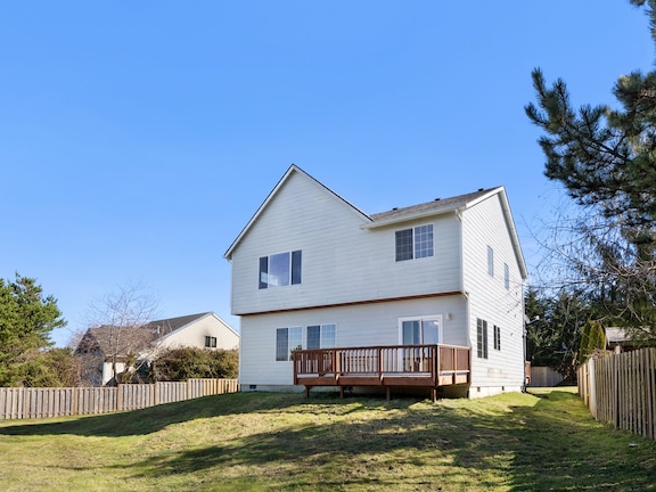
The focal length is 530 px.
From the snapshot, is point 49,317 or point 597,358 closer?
point 597,358

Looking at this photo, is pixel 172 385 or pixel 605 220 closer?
pixel 605 220

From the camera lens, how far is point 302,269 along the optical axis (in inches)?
817

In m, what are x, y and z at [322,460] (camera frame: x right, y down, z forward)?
(-0.10, 3.98, 9.76)

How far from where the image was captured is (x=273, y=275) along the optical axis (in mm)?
21746

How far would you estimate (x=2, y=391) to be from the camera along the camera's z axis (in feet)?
70.3

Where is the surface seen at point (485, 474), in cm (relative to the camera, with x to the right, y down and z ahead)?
(256, 371, 862)

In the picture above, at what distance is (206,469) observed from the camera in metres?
10.1

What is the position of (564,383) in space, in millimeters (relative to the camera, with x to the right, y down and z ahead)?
(16713, 9717, 37675)

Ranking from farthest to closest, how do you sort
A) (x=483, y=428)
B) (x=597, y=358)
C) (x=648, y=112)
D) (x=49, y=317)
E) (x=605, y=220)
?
(x=49, y=317) → (x=597, y=358) → (x=483, y=428) → (x=605, y=220) → (x=648, y=112)

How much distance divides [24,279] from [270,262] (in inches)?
436

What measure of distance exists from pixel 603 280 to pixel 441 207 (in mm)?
8131

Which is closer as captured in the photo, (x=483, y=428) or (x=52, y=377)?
(x=483, y=428)

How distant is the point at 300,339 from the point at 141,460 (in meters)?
9.52

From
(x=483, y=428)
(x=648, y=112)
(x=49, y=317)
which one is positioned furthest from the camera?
(x=49, y=317)

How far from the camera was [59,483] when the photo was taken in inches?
376

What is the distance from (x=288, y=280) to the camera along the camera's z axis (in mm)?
21137

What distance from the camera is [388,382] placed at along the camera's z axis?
52.0ft

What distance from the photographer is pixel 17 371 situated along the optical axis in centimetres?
2264

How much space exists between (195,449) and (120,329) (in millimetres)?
24732

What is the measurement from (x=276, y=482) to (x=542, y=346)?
106ft

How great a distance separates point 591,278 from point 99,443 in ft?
42.8

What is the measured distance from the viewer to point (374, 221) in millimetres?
18844
